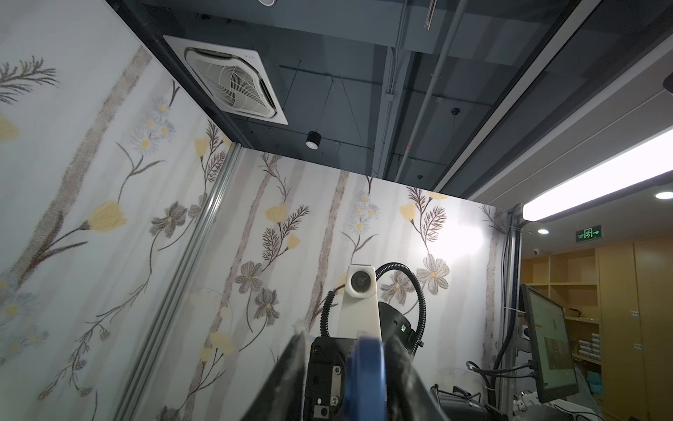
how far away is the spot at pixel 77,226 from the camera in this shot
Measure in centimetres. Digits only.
50.4

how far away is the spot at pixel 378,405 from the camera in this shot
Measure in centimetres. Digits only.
6.4

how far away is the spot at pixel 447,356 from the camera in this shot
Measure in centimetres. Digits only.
69.9

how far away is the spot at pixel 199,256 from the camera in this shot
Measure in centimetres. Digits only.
81.6

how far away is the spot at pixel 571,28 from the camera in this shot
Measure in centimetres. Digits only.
138.9

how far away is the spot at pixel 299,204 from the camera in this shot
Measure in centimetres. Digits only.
85.7

